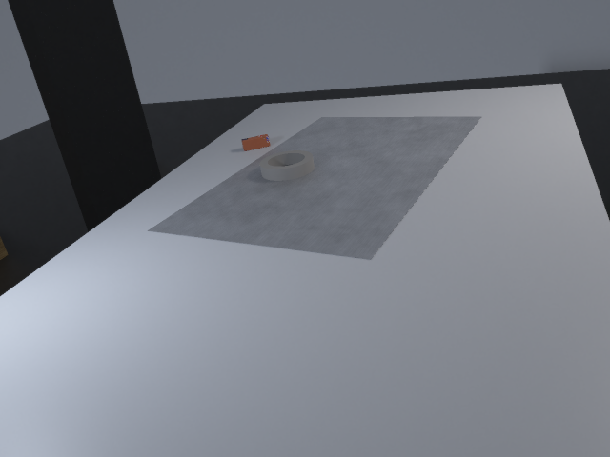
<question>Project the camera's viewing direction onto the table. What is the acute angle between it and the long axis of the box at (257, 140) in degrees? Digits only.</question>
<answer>79</answer>
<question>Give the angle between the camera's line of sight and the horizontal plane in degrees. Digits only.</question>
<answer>25</answer>
